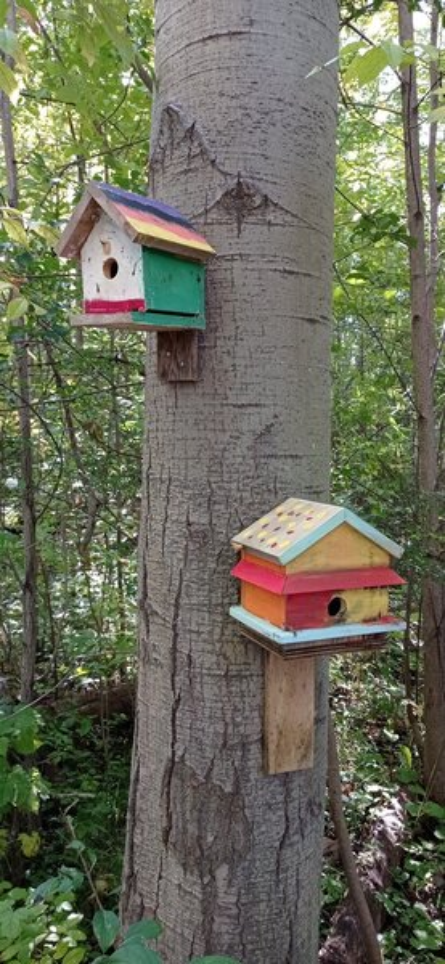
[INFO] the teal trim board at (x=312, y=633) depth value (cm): 95
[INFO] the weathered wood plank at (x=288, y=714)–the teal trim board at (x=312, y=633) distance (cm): 14
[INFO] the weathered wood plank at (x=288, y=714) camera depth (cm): 103
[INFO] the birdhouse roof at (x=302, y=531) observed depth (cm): 93
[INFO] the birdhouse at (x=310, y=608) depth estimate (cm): 96
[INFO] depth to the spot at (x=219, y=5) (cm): 101
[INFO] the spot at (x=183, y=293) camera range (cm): 99
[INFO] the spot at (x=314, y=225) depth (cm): 107
